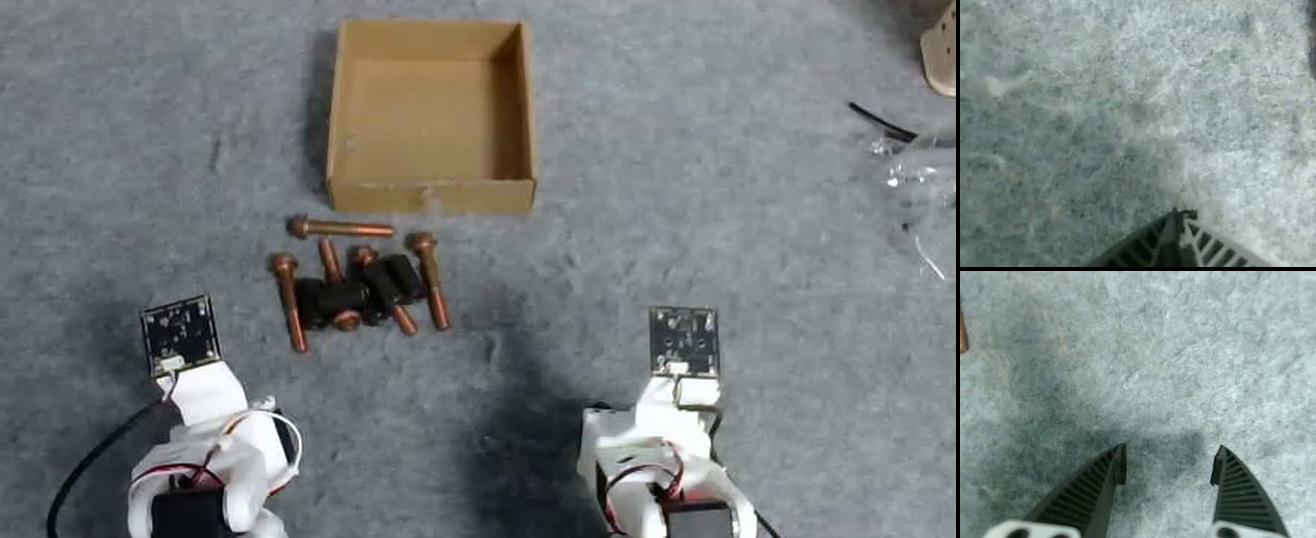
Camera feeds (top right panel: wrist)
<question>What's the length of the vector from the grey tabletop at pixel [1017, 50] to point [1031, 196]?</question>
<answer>Looks like 3.7 cm.</answer>
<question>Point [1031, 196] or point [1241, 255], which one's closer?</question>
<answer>Should be point [1241, 255].</answer>
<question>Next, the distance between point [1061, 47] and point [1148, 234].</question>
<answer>Close to 5.3 cm.</answer>
